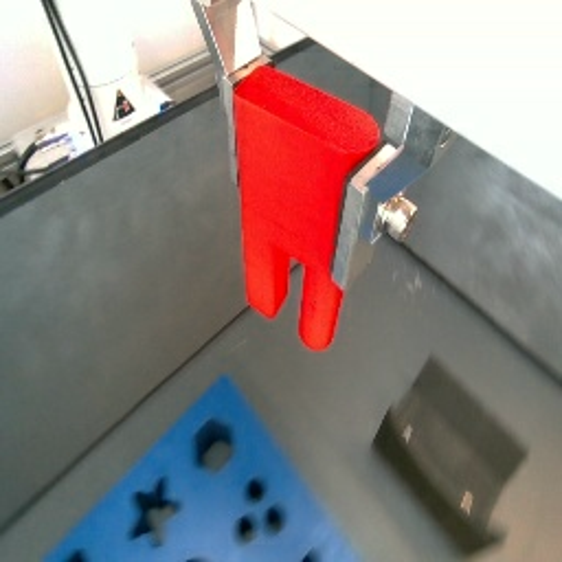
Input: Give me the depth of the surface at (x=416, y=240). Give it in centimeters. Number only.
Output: 52.9
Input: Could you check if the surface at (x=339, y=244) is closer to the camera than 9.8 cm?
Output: Nope
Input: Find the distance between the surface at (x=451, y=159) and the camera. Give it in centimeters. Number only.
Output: 50.5
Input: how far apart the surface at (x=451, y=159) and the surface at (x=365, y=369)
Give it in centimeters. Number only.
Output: 27.2
